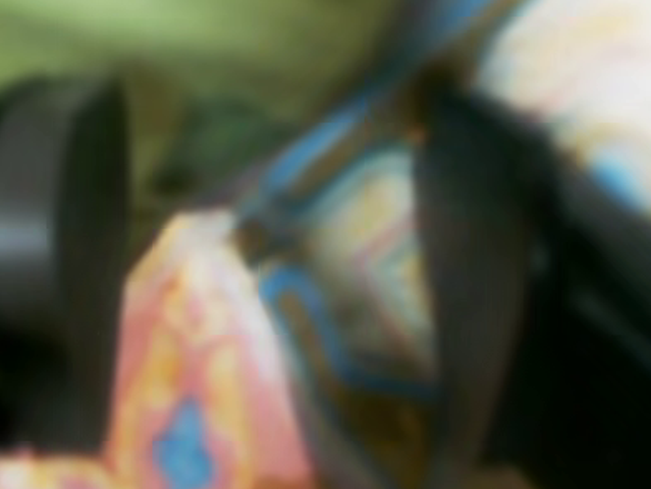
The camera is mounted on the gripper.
(1) How far is the point at (x=279, y=355) located from the point at (x=340, y=67)?
A: 9.0 centimeters
B: 5.2 centimeters
Solution: B
(2) How far do you reckon the point at (x=577, y=82) is from the point at (x=366, y=184)?
A: 2.0 centimeters
B: 3.2 centimeters
Solution: B
(3) Taking depth into account, what's the distance between the point at (x=194, y=413) and the point at (x=194, y=279)?
Solution: 2.4 centimeters
(4) Relative to the camera, is the point at (x=194, y=413) farther off than the point at (x=340, y=67)?
A: Yes
B: No
Solution: A
(5) Need the farther of the point at (x=577, y=82) and the point at (x=279, y=355) from the camera.
A: the point at (x=279, y=355)
B: the point at (x=577, y=82)
Solution: A
(6) Which one is more distant from the lens: the point at (x=194, y=279) or the point at (x=388, y=68)?
A: the point at (x=388, y=68)
B: the point at (x=194, y=279)
Solution: B
(7) Depth estimate for the point at (x=366, y=184), please.
A: 26.1 centimeters
B: 13.3 centimeters
Solution: B
